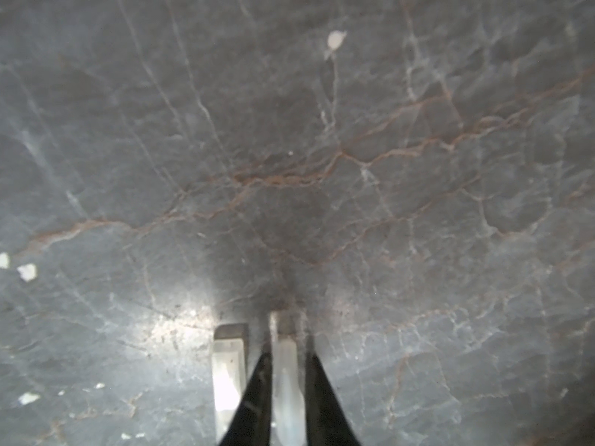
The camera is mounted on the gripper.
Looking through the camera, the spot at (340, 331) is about 9.5 centimeters away.
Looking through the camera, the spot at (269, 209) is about 7.6 centimeters away.
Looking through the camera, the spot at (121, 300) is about 8.1 centimeters away.
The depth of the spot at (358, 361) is 10.1 centimeters.
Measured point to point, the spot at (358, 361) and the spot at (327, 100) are 9.1 centimeters apart.
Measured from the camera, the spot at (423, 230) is 8.4 centimeters away.
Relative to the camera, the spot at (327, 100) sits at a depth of 6.8 centimeters.
